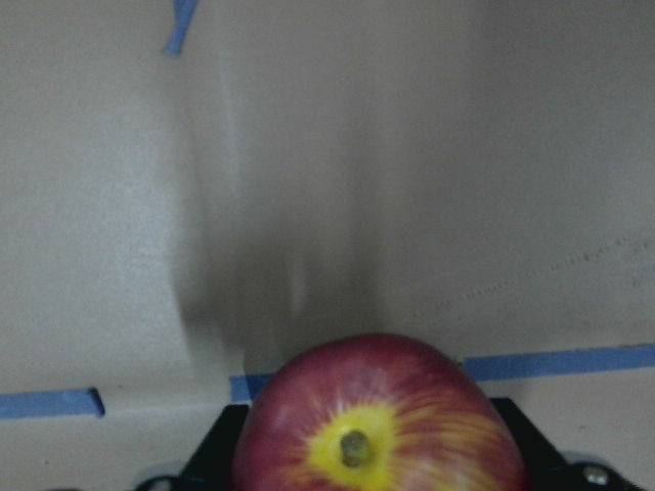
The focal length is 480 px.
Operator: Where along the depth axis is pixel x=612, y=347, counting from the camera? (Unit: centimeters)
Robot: 15.4 centimeters
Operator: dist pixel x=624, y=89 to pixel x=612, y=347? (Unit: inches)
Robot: 3.2 inches
